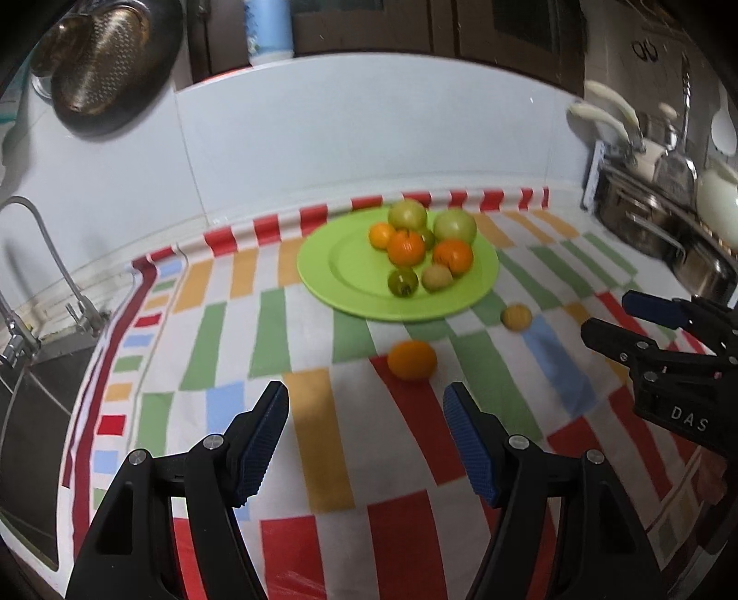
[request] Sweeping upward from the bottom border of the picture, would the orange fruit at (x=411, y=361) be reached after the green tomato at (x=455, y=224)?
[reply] No
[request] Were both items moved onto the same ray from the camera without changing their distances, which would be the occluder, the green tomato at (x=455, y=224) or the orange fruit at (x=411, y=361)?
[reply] The orange fruit
